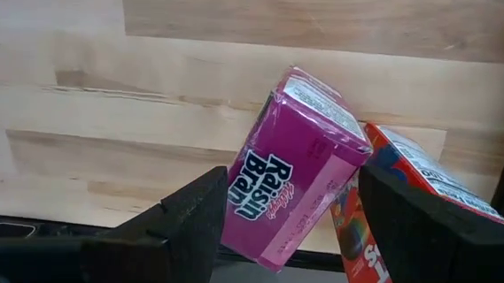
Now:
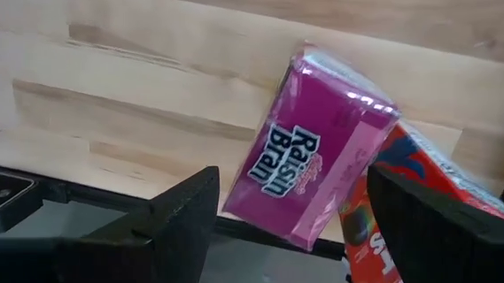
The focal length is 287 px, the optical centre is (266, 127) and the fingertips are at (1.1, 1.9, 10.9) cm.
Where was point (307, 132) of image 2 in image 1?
[281, 161]
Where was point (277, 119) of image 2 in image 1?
[254, 146]
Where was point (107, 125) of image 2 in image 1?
[102, 164]
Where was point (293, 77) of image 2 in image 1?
[272, 107]
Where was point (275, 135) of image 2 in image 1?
[250, 161]
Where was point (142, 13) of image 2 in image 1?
[124, 54]
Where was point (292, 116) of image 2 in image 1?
[268, 144]
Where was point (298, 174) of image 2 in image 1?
[270, 200]
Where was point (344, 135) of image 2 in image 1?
[316, 166]
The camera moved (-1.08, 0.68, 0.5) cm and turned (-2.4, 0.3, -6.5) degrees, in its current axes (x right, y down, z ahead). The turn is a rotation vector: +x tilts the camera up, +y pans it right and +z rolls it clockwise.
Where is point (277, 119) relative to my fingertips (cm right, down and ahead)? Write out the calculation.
In image 1: (254, 146)
Lens distortion: small
With the camera's turn undone = (254, 146) rotated by (2.4, -0.3, 6.5) degrees = (251, 132)
Parallax in x = 251 - 277 = -26 px
Pixels from centre = 251 - 266 = -15 px
Depth = (focal length * move right - pixels from centre * move ahead) / parallax = (287 * (-1.08) - (-15) * 0.5) / (-26) = (-309.96 - (-7.5)) / (-26) = -302.46 / (-26) = 11.6 cm
Right of the camera = (x - centre x) * depth / focal length = (277 - 266) * 11.6 / 287 = 0.4 cm
Down from the camera = (y - centre y) * depth / focal length = (119 - 127) * 11.6 / 287 = -0.3 cm
Offset = (right, down, depth) - fingertips = (0.4, -0.3, 11.6) - (1.1, 1.9, 10.9) = (-0.7, -2.2, 0.7) cm
Between the fingers? maybe
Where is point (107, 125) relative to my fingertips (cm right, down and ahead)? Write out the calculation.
In image 1: (102, 164)
Lens distortion: small
With the camera's turn undone = (102, 164) rotated by (2.4, -0.3, 6.5) degrees = (98, 133)
Parallax in x = 98 - 107 = -9 px, too small to triangulate
Estimated depth ≈ 25.3 cm
Right of the camera = (x - centre x) * depth / focal length = (107 - 266) * 25.3 / 287 = -14.0 cm
Down from the camera = (y - centre y) * depth / focal length = (125 - 127) * 25.3 / 287 = -0.2 cm
Offset = (right, down, depth) - fingertips = (-14.0, -0.2, 25.3) - (1.1, 1.9, 10.9) = (-15.1, -2.1, 14.4) cm
Between the fingers? no
